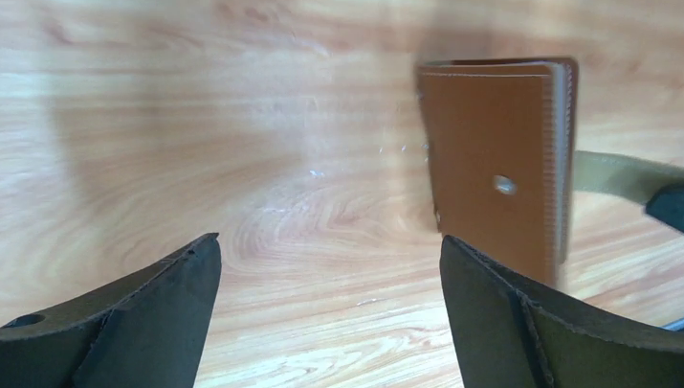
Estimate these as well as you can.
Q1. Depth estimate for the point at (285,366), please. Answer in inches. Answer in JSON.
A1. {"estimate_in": 9}

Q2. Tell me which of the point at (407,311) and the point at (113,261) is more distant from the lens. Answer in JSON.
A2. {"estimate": "point at (407,311)"}

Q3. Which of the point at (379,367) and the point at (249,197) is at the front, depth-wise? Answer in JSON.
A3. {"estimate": "point at (249,197)"}

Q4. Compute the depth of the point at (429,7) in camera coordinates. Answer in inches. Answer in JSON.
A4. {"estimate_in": 8}

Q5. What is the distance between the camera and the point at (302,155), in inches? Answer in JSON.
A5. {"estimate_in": 8}

